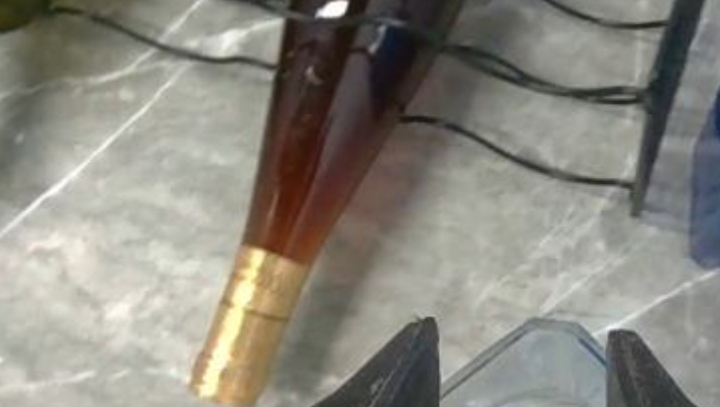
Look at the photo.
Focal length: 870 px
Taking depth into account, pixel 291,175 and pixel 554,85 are 13.1 centimeters apart.
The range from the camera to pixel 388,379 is 11.5 centimeters.
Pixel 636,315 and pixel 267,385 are 16.9 centimeters apart.
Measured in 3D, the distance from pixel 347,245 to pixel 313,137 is 6.4 centimeters.
